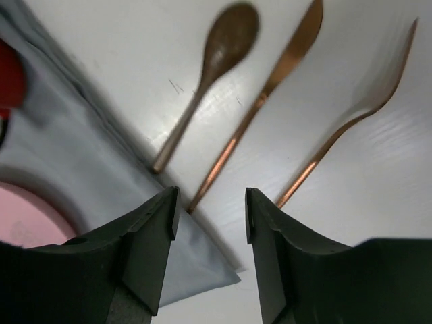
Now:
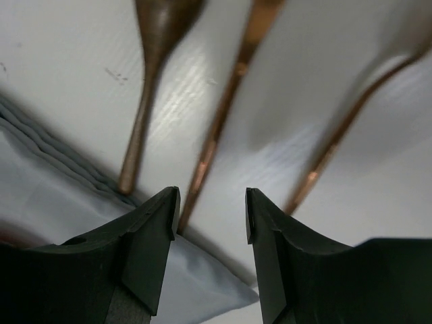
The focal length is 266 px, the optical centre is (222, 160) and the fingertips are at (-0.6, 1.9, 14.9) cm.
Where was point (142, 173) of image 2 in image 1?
[173, 159]
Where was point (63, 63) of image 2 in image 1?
[141, 70]
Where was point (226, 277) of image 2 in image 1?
[218, 257]
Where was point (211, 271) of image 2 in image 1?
[207, 250]
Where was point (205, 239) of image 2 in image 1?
[207, 223]
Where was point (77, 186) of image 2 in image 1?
[124, 159]
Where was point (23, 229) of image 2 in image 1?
[60, 191]
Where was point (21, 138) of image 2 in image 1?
[94, 115]
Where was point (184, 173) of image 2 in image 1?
[204, 164]
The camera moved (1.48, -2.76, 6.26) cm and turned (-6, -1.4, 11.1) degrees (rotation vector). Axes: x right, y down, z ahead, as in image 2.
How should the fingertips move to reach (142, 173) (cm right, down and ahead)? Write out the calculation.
Same point in image 1: (173, 159)
Lens distortion: small
Without the rotation = (173, 159) rotated by (6, 1.4, -11.1) degrees = (178, 140)
Parallax in x = 178 − 142 = 36 px
Pixels from centre = 178 − 222 = -44 px
Depth = (focal length × move right − pixels from centre × move ahead) / parallax = (266 × 1.48 − (-44) × 6.26) / 36 = (393.68 − (-275.44)) / 36 = 669.12 / 36 = 18.6 cm
Right of the camera = (x − centre x) × depth / focal length = (142 − 222) × 18.6 / 266 = -5.6 cm
Down from the camera = (y − centre y) × depth / focal length = (173 − 160) × 18.6 / 266 = 0.9 cm
From the fingertips = (right, down, depth) − fingertips = (-5.6, 0.9, 18.6) − (-0.6, 1.9, 14.9) = (-5.0, -1.0, 3.7) cm
If I closed now, would that point be between the fingertips? no
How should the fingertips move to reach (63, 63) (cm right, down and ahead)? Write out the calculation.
Same point in image 1: (141, 70)
Lens distortion: small
Without the rotation = (141, 70) rotated by (6, 1.4, -11.1) degrees = (126, 56)
Parallax in x = 126 − 63 = 63 px
Pixels from centre = 126 − 222 = -96 px
Depth = (focal length × move right − pixels from centre × move ahead) / parallax = (266 × 1.48 − (-96) × 6.26) / 63 = (393.68 − (-600.96)) / 63 = 994.64 / 63 = 15.8 cm
Right of the camera = (x − centre x) × depth / focal length = (63 − 222) × 15.8 / 266 = -9.4 cm
Down from the camera = (y − centre y) × depth / focal length = (63 − 160) × 15.8 / 266 = -5.8 cm
From the fingertips = (right, down, depth) − fingertips = (-9.4, -5.8, 15.8) − (-0.6, 1.9, 14.9) = (-8.8, -7.7, 0.9) cm
If I closed now, would that point be between the fingertips? no
